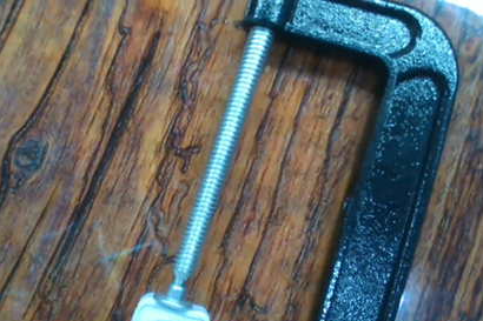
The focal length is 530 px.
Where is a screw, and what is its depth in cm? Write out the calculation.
Pixel: (260, 34)
Edges: (175, 300), (263, 28)
Size in pixels = √((263 − 175)² + (300 − 28)²) = 286 px
Physical size ≈ 17.2 cm
Distance from the camera = focal length × physical size ÷ size in pixels = 530 × 17.2 ÷ 286 = 31.9 cm
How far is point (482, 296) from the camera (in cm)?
32.7
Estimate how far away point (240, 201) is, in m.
0.34
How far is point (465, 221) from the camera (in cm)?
32.8
